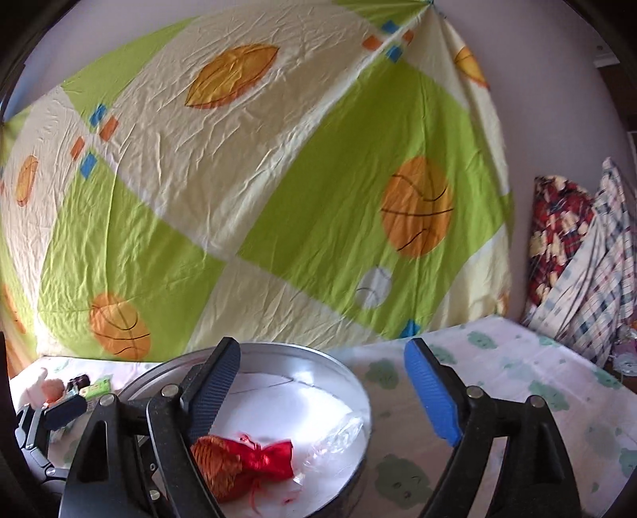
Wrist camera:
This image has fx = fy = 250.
what depth is the spot at (x=297, y=473) at
In cm, please. A rough figure will do.
=> 15
How far do you reckon the spot at (x=431, y=149) is from the spot at (x=307, y=234)? In cm, please. A rough figure will do.
=> 25
Estimate the distance from the camera to the spot at (x=307, y=234). In cm, please. A rough figure will do.
=> 36
How far back from the lens is the spot at (x=431, y=149)? In cm, please. A rough figure will do.
=> 34
The spot at (x=410, y=263) closer than 30cm to the lens? Write 1 for yes and 0 for no.
=> 0
Which is nearest the camera out of the spot at (x=387, y=186) and the spot at (x=479, y=377)?
=> spot at (x=479, y=377)
how far is the spot at (x=387, y=186) from the spot at (x=410, y=263) in real life
In cm, please. A rough figure will do.
=> 13
